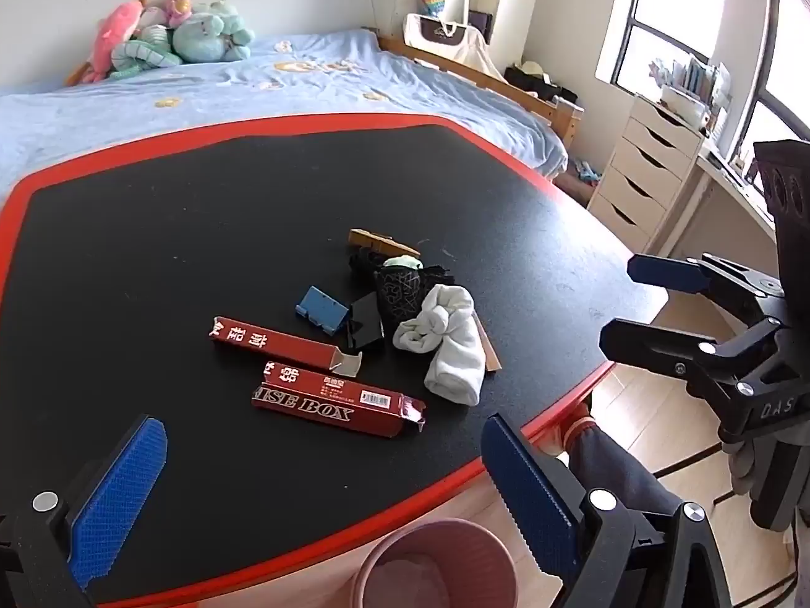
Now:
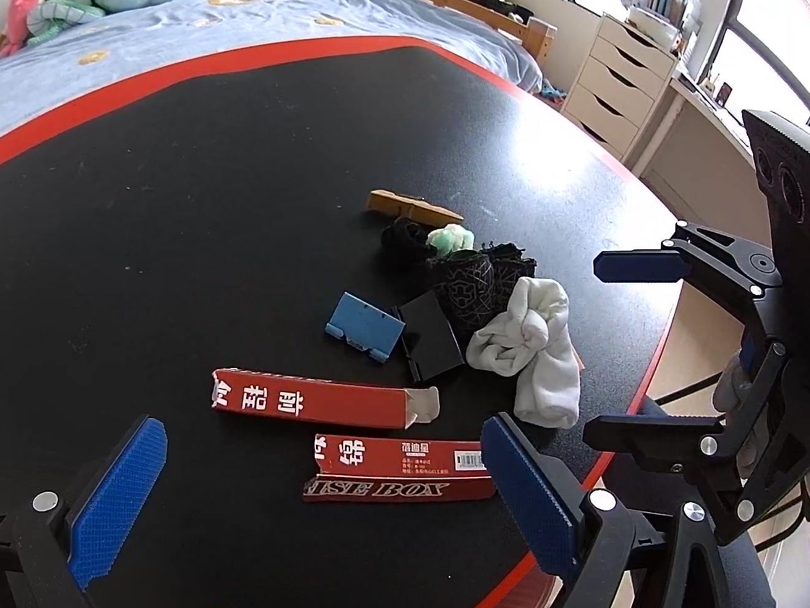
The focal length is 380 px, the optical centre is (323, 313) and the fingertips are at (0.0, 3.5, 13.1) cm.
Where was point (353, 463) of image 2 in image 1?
[288, 381]
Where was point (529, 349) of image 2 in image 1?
[436, 334]
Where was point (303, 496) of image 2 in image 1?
[252, 400]
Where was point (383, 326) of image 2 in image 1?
[333, 310]
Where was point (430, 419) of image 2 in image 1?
[355, 374]
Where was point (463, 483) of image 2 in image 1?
[365, 413]
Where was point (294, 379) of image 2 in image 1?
[264, 329]
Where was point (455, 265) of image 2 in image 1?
[386, 272]
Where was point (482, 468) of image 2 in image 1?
[382, 407]
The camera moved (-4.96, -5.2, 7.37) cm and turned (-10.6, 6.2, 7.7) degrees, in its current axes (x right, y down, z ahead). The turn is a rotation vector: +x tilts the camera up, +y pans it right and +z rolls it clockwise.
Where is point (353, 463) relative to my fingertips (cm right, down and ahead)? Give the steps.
Match in image 1: (288, 381)
Lens distortion: small
Corrected for the turn = (288, 381) rotated by (10.6, -6.2, -7.7) degrees = (252, 317)
Disparity in y = 317 - 463 = -146 px
Pixels from centre = 317 - 313 = 4 px
Depth = (focal length * move down - pixels from centre * move ahead) / disparity = (380 * (-5.2) - 4 * 7.37) / (-146) = (-1976 - 29.48) / (-146) = -2005.48 / (-146) = 13.7 cm
Right of the camera ≈ 1.1 cm
Down from the camera ≈ 5.8 cm
From the fingertips = (right, down, depth) - fingertips = (1.1, 5.8, 13.7) - (0.0, 3.5, 13.1) = (1.1, 2.3, 0.6) cm
Between the fingers? no
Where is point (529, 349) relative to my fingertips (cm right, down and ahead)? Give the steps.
Match in image 1: (436, 334)
Lens distortion: too large to triangulate
Depth by eye ≈ 14.9 cm
Right of the camera ≈ 9.0 cm
Down from the camera ≈ 1.6 cm
From the fingertips = (right, down, depth) - fingertips = (9.0, 1.6, 14.9) - (0.0, 3.5, 13.1) = (9.0, -1.9, 1.8) cm
Between the fingers? no
